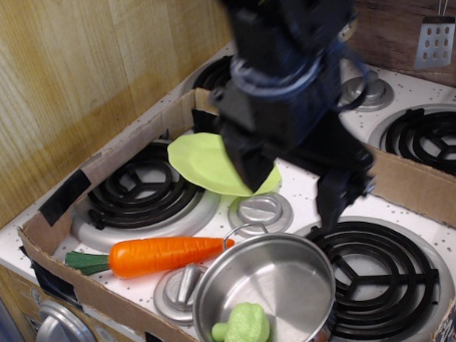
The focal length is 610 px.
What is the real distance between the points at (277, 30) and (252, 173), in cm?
13.1
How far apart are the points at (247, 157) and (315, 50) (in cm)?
10.4
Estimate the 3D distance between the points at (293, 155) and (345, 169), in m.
0.033
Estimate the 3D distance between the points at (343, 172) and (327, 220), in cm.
4.2
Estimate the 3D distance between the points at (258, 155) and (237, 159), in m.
0.017
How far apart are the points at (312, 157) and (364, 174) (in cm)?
3.3
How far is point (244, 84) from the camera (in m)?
0.275
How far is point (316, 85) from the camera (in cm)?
29.6
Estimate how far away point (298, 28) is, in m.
0.243
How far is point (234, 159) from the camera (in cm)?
35.6
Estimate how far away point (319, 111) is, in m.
0.311
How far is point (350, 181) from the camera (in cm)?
31.5
